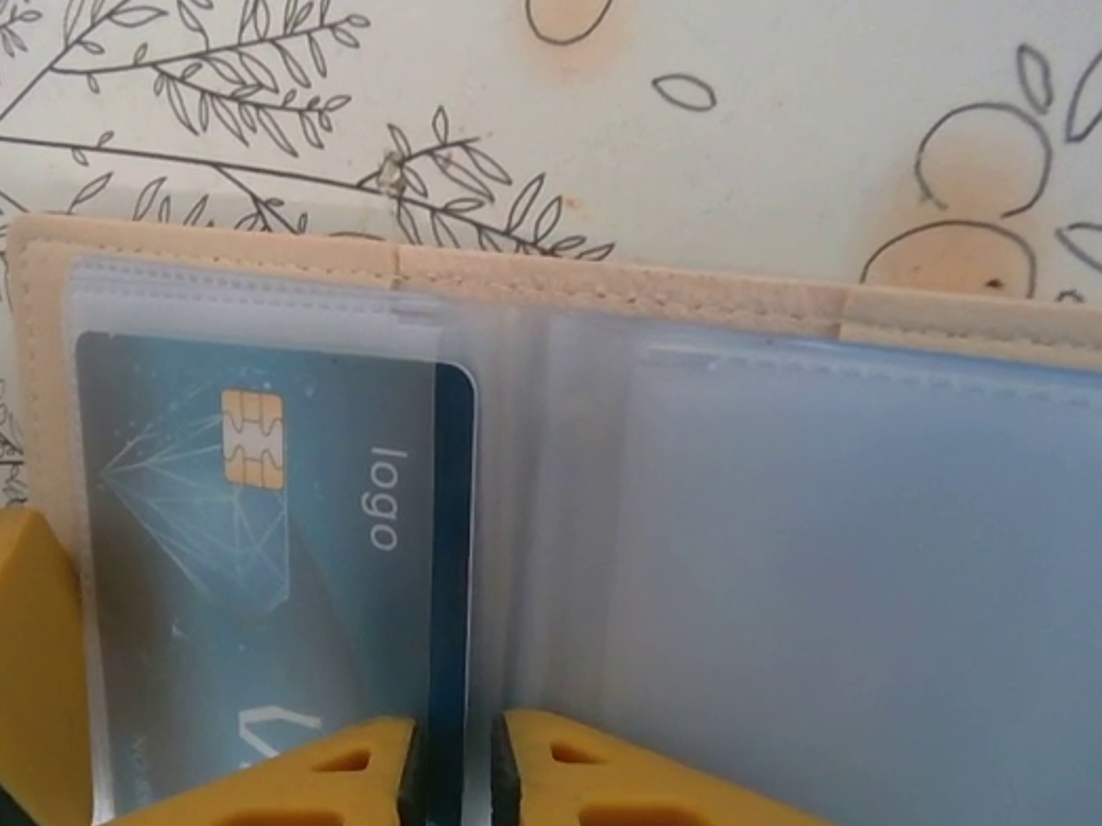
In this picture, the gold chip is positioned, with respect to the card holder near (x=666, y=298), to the left.
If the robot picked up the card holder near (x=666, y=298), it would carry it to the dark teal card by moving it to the left in the frame.
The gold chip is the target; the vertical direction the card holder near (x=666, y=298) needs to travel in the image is down.
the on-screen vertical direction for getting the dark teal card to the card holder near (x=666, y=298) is up
